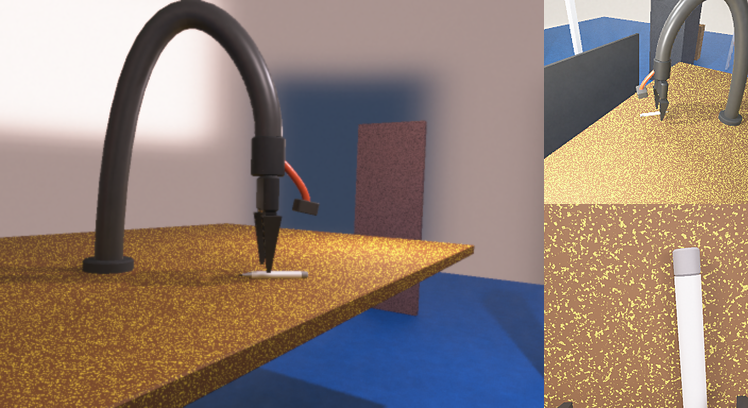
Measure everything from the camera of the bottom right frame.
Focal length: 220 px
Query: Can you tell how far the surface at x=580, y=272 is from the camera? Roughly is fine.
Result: 5 inches
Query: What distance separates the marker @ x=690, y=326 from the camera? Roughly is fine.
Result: 4 inches
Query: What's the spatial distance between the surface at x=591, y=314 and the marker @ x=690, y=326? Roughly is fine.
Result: 2 inches
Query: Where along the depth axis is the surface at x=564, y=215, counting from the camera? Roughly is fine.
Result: 4 inches
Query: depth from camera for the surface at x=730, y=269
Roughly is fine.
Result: 4 inches
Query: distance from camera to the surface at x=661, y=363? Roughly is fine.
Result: 5 inches
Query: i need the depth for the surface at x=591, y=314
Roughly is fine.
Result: 5 inches
